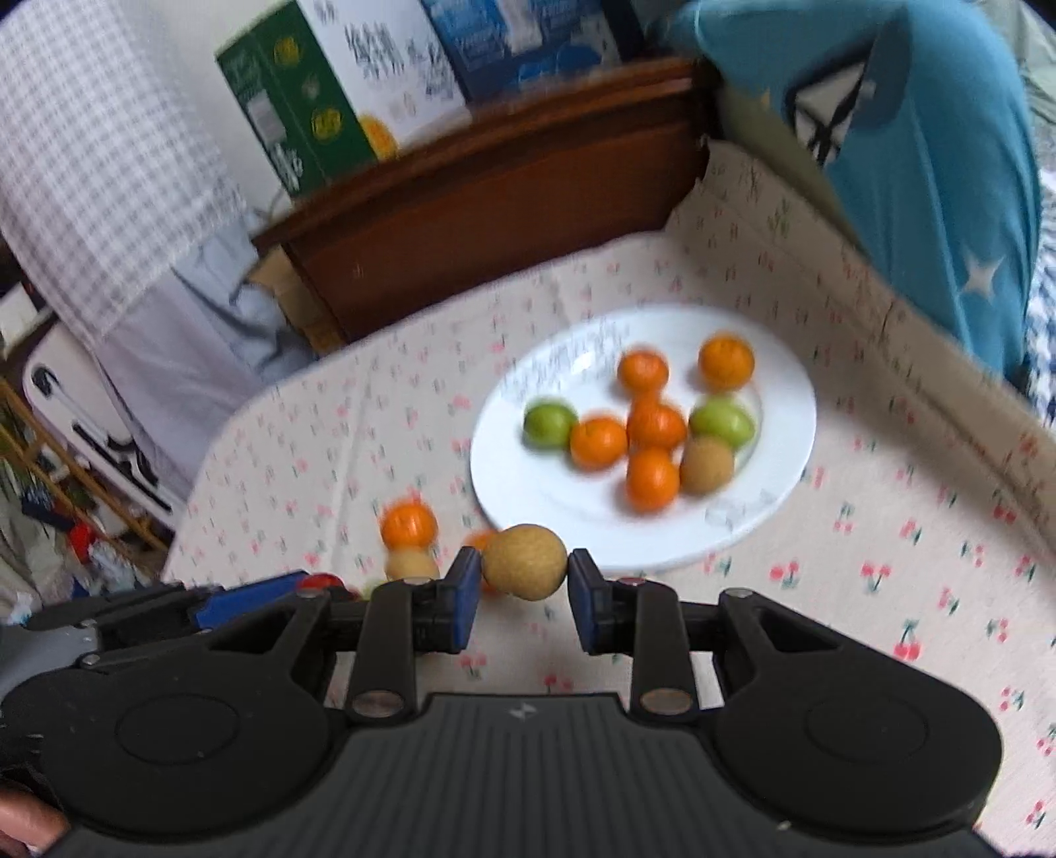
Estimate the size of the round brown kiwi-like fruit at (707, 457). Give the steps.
Actual span ≈ 2.7 cm
Edge pixels: (707, 436), (707, 494)
Span in pixels = 494 − 436 = 58 px
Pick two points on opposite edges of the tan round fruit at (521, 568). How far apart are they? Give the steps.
Actual span ≈ 2.2 cm
Edge pixels: (513, 594), (536, 525)
Span in pixels = √((536 − 513)² + (594 − 525)²) = 73 px
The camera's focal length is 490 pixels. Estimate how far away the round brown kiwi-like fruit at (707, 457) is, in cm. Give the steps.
Distance = focal length × actual span ÷ span in pixels = 490 × 2.7 ÷ 58 = 22.8 cm
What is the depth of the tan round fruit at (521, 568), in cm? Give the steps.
Distance = focal length × actual span ÷ span in pixels = 490 × 2.2 ÷ 73 = 14.8 cm
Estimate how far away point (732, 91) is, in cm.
29.2
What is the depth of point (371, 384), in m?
0.425
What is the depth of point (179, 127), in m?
0.501
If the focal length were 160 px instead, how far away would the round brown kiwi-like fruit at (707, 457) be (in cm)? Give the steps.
Distance = focal length × actual span ÷ span in pixels = 160 × 2.7 ÷ 58 = 7.4 cm
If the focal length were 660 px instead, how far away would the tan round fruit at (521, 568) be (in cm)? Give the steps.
Distance = focal length × actual span ÷ span in pixels = 660 × 2.2 ÷ 73 = 19.9 cm
